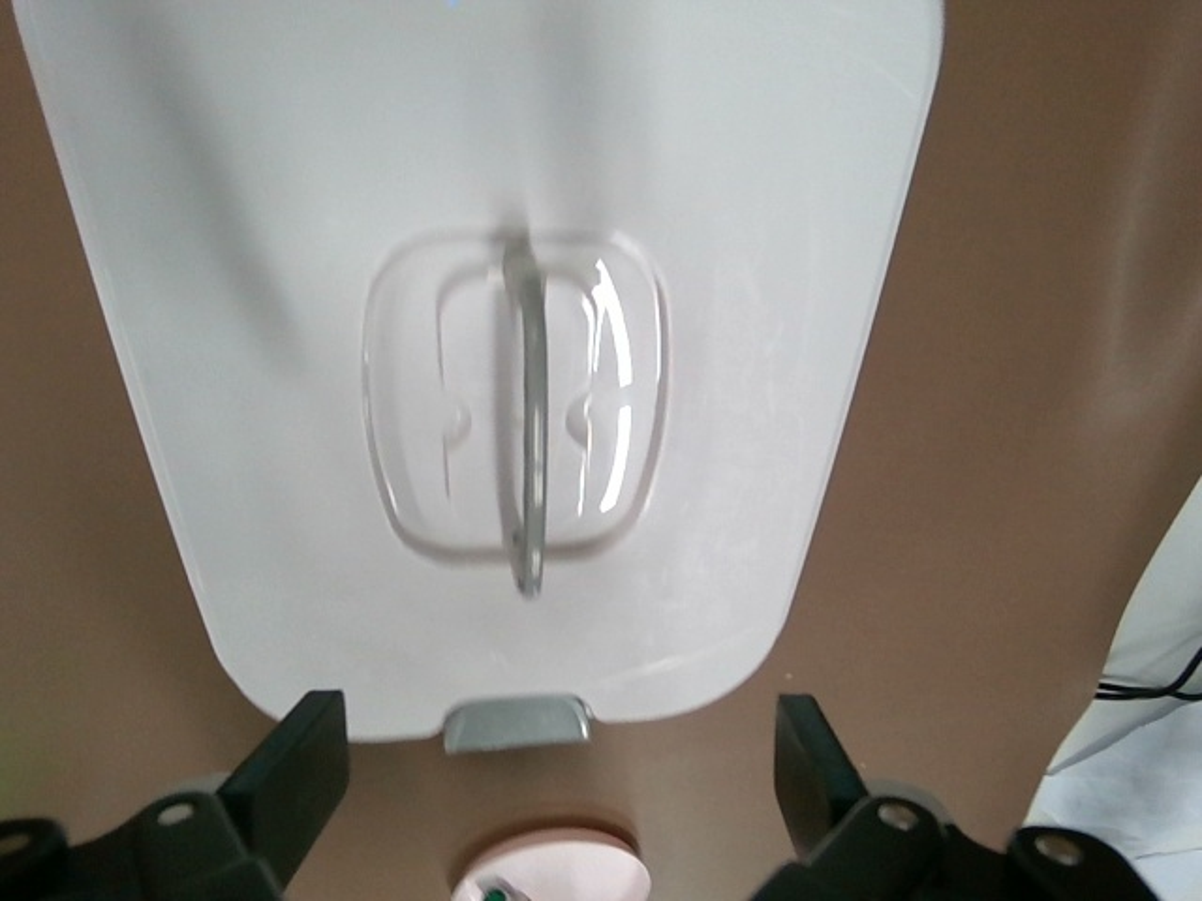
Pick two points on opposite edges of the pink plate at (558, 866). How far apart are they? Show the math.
True size ≈ 15.4 cm
Edge pixels: (472, 864), (643, 864)
Size in pixels = 643 − 472 = 171 px
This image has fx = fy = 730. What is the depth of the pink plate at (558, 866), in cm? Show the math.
Distance = focal length × true size ÷ size in pixels = 730 × 15.4 ÷ 171 = 65.7 cm
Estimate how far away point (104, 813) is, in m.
0.539
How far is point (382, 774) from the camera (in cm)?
56.6
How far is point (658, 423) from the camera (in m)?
0.252
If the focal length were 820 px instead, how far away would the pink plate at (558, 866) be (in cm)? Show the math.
Distance = focal length × true size ÷ size in pixels = 820 × 15.4 ÷ 171 = 73.8 cm
